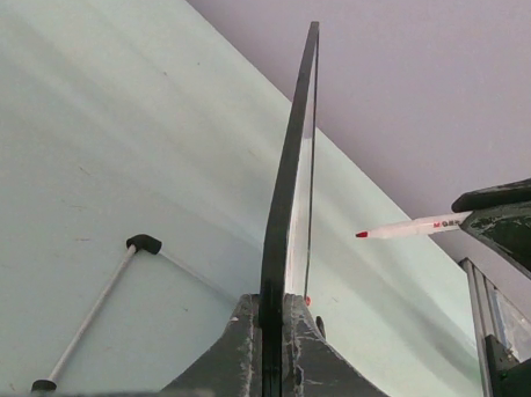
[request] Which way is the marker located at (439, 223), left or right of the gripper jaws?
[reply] right
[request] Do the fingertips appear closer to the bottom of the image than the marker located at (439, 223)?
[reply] yes
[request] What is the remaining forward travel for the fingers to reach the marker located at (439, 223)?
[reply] 11.7 cm
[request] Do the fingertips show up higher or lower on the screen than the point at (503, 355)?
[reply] higher
